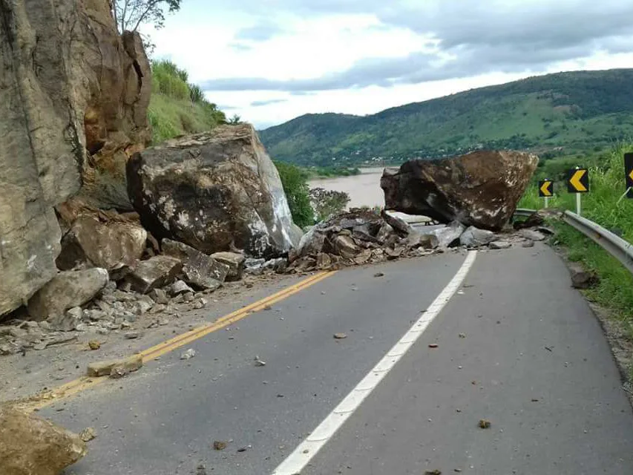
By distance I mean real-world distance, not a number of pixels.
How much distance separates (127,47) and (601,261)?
11.8 m

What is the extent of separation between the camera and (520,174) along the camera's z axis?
19201 millimetres

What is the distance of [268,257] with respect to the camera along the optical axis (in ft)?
47.1

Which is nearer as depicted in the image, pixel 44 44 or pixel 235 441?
pixel 235 441

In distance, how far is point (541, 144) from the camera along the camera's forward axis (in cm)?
7193

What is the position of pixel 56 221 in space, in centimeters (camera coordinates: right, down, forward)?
(-365, -22, 952)

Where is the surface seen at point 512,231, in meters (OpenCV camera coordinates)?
(5.49, -0.16, 19.12)

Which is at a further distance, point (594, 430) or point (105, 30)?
point (105, 30)

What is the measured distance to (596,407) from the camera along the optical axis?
15.4 ft

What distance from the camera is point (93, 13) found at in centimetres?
1492

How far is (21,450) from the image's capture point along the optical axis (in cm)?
387

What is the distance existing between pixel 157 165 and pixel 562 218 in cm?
906

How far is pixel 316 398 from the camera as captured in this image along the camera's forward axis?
17.1 feet

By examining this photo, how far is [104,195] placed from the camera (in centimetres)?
1454

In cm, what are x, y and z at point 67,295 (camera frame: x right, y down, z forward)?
(-335, 79, 915)

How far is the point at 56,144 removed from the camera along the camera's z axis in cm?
960

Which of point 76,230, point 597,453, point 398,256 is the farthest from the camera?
point 398,256

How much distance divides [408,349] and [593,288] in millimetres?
3851

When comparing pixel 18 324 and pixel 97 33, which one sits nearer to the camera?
pixel 18 324

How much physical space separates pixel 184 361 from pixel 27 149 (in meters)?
4.26

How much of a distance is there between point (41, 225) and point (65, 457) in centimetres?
579

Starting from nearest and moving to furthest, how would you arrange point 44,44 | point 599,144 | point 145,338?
point 145,338, point 44,44, point 599,144

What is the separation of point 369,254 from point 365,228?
191cm
